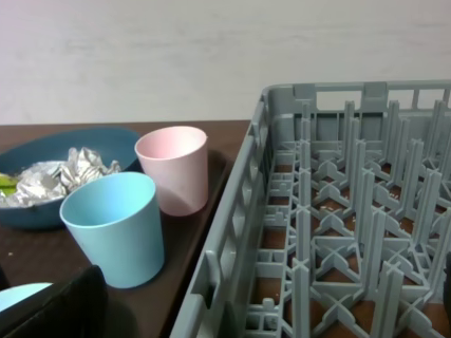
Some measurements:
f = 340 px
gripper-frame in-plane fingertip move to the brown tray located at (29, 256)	left by 24.6 centimetres, down by 15.5 centimetres
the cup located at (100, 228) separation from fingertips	20.1 centimetres
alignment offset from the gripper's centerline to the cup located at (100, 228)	left by 12.5 centimetres, down by 7.5 centimetres
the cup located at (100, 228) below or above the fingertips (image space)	above
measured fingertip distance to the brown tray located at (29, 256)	35.6 centimetres
